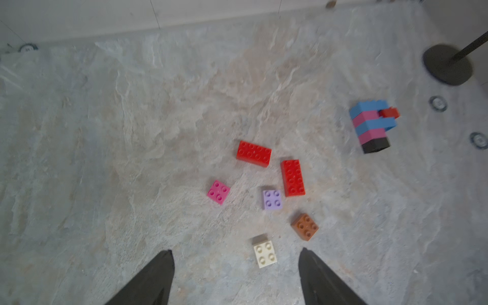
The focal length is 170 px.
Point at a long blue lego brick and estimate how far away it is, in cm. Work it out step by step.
Pixel: (378, 105)
Endpoints: (349, 112), (386, 101)
Size in pixels = √((386 - 349)² + (112 - 101)²) = 39 px
Actual size ≈ 7.9 cm
Depth = focal length · actual size / size in pixels = 170 · 7.9 / 39 = 34.4 cm
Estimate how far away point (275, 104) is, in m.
0.371
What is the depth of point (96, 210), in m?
0.288
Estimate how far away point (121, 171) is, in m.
0.309
